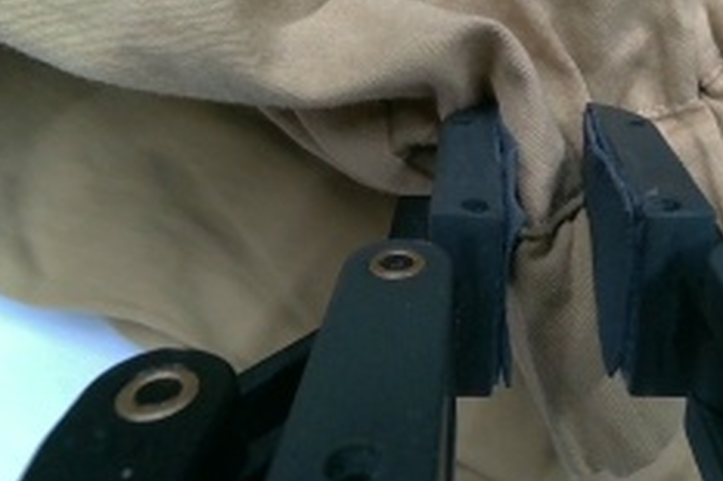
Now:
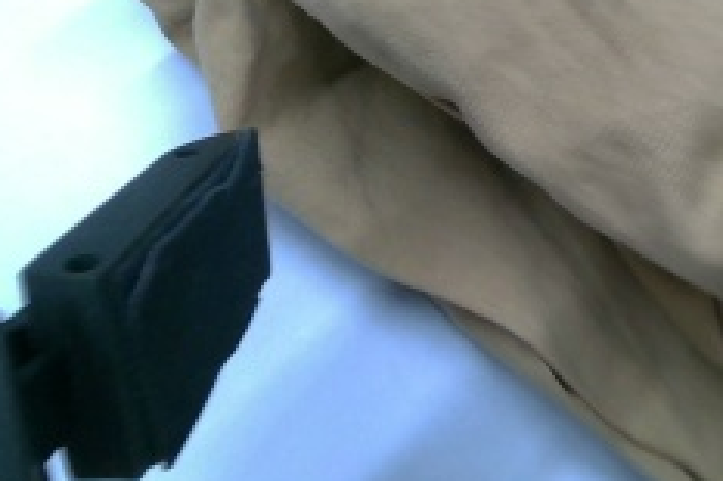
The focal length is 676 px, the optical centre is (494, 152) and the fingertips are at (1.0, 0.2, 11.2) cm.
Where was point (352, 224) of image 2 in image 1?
[4, 266]
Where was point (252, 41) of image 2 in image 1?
out of view
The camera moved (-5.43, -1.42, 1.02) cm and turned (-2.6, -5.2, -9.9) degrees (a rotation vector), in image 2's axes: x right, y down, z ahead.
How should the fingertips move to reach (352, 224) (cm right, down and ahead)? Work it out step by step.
In image 1: (4, 266)
Lens distortion: small
Corrected for the turn = (4, 266) rotated by (2.6, 5.2, 9.9) degrees = (85, 154)
Shift in x = 85 - 352 = -267 px
Pixels from centre = 85 - 494 = -409 px
Depth = (focal length * move right - pixels from centre * move ahead) / shift = (676 * (-5.43) - (-409) * 1.02) / (-267) = (-3670.68 - (-417.18)) / (-267) = -3253.5 / (-267) = 12.2 cm
Right of the camera = (x - centre x) * depth / focal length = (352 - 494) * 12.2 / 676 = -2.6 cm
Down from the camera = (y - centre y) * depth / focal length = (224 - 152) * 12.2 / 676 = 1.3 cm
From the fingertips = (right, down, depth) - fingertips = (-2.6, 1.3, 12.2) - (1.0, 0.2, 11.2) = (-3.6, 1.1, 1.0) cm
If I closed now, would that point be between the fingertips? maybe
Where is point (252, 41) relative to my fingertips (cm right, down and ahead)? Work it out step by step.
In image 1: out of view, so can't triangulate
Estimated depth ~ 10.8 cm
Right of the camera = (x - centre x) * depth / focal length = (252 - 494) * 10.8 / 676 = -3.9 cm
Down from the camera = (y - centre y) * depth / focal length = (41 - 152) * 10.8 / 676 = -1.8 cm
From the fingertips = (right, down, depth) - fingertips = (-3.9, -1.8, 10.8) - (1.0, 0.2, 11.2) = (-4.9, -2.0, -0.4) cm
If I closed now, would that point be between the fingertips? no
